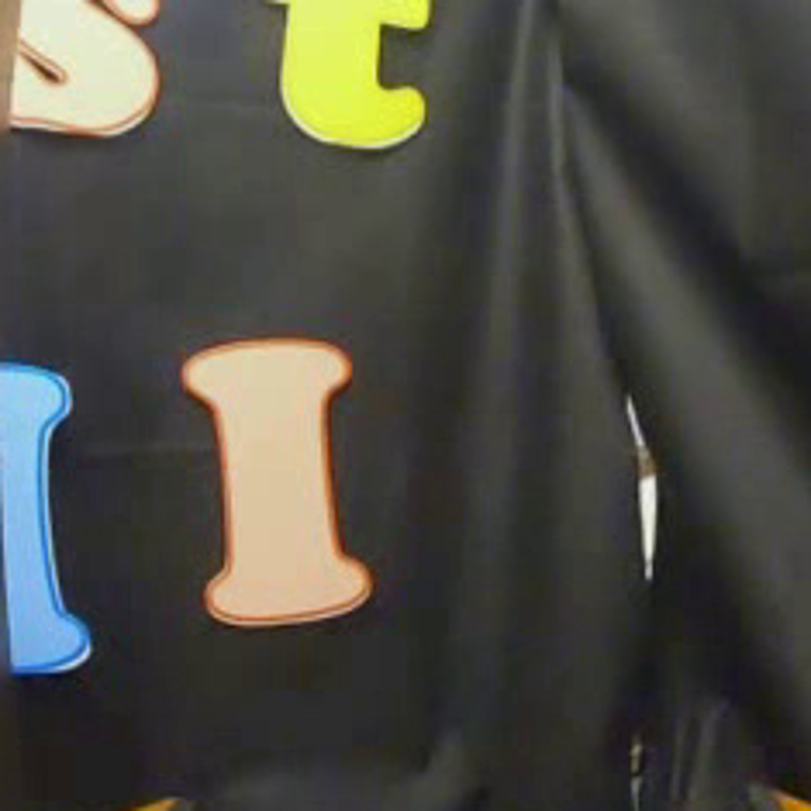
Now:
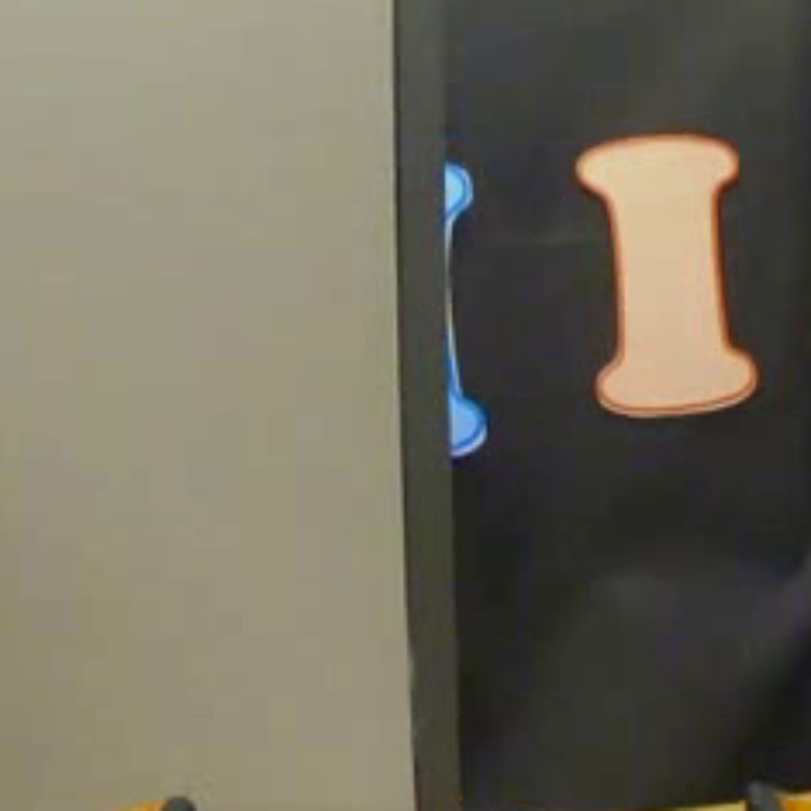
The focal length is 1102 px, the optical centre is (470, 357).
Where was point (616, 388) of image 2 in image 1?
[225, 598]
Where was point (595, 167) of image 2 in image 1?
[201, 372]
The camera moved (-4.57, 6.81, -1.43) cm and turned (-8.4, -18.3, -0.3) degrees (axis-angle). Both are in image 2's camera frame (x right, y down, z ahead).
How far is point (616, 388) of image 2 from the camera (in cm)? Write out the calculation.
In image 1: (225, 598)
Lens distortion: too large to triangulate
Depth: about 108.0 cm
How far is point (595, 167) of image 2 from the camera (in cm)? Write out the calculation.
In image 1: (201, 372)
Lens distortion: too large to triangulate
Depth: about 107.1 cm
